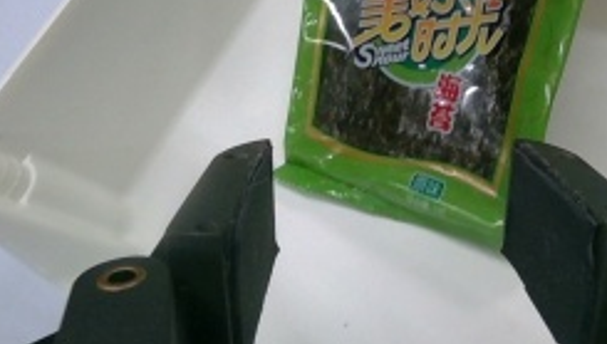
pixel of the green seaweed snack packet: (432, 18)
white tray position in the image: (85, 28)
